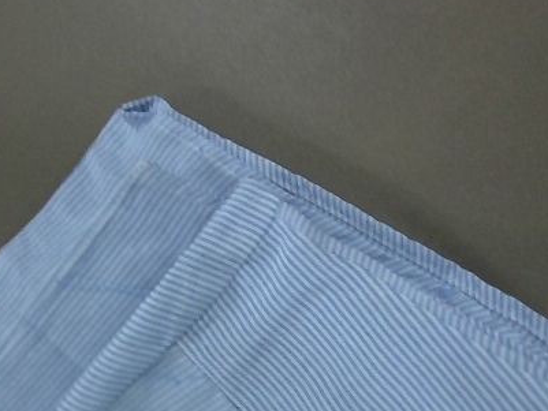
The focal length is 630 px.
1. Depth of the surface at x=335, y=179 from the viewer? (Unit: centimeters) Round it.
24 centimeters.
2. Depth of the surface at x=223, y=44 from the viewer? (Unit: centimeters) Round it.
26 centimeters.
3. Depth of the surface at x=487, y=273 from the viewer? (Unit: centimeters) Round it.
23 centimeters.
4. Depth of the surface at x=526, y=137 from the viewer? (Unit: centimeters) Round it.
23 centimeters.
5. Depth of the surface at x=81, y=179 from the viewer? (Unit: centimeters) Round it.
26 centimeters.
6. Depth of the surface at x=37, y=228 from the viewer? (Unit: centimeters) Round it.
26 centimeters.
